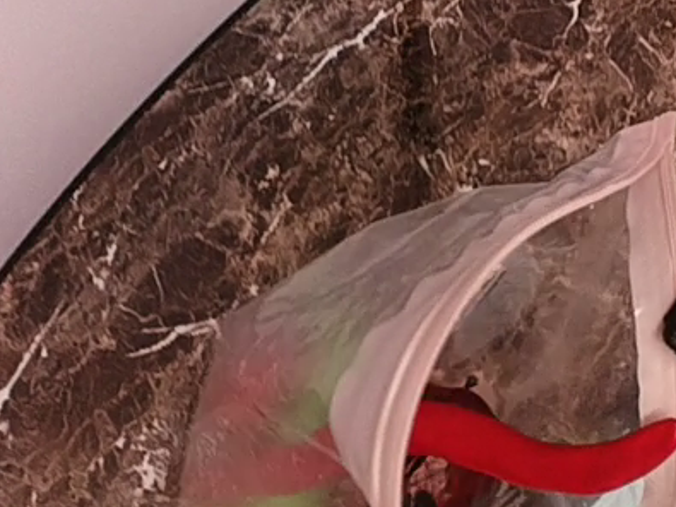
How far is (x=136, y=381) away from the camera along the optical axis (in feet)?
1.404

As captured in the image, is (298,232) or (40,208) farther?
(40,208)

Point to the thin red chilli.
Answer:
(539, 449)

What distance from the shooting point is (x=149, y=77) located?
0.579 m

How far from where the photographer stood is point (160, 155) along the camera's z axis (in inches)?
20.85

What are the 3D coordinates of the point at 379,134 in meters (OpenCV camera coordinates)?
(0.035, -0.102, 0.497)

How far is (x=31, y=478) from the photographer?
1.319 ft

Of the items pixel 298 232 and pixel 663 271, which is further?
pixel 298 232

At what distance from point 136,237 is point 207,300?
3.86 inches

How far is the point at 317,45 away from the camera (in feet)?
1.851

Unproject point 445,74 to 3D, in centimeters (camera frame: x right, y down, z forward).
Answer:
(9.9, -16.5, 51.8)

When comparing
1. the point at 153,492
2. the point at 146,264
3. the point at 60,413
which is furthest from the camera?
the point at 146,264

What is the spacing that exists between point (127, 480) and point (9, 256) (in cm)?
26.9

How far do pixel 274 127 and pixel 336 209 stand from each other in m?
0.110

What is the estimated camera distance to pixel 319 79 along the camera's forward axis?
21.24 inches

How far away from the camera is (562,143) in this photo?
18.12 inches

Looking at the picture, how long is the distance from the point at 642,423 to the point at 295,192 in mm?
373

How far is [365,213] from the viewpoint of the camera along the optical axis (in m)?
0.462
